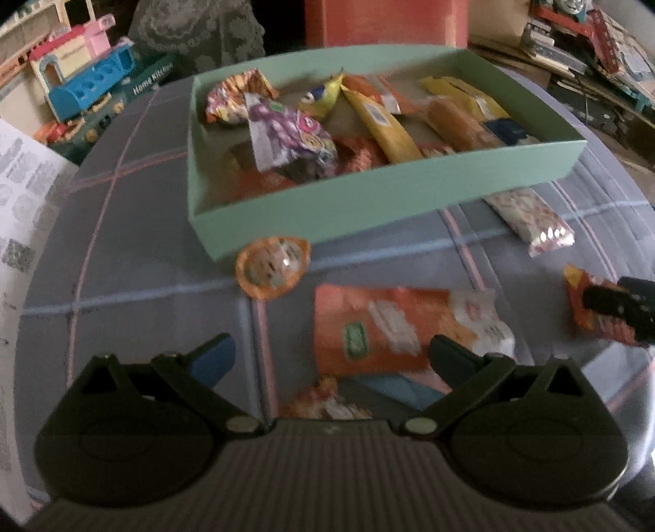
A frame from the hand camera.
the spot at (115, 242) or the orange pouch @ (381, 327) nearer to camera
Reply in plain English.
Answer: The orange pouch @ (381, 327), I think.
need distance the spot at (272, 125) to the round orange snack @ (272, 266)
[m] Reply in plain English.
Answer: That's roughly 0.095 meters.
farther from camera: the round orange snack @ (272, 266) or the spot at (403, 16)? Reply in plain English.
Answer: The spot at (403, 16).
Estimate the true distance between the orange pouch @ (381, 327) and the spot at (204, 156). [m] Reply in plain English.
Answer: About 0.213 meters, straight-line.
The spot at (204, 156) — depth? [m] Reply in plain English.
Answer: 0.250 meters from the camera.
Give the depth of the spot at (84, 276) relative to the camera. [m] Reply in plain English.
Answer: 0.203 meters from the camera.
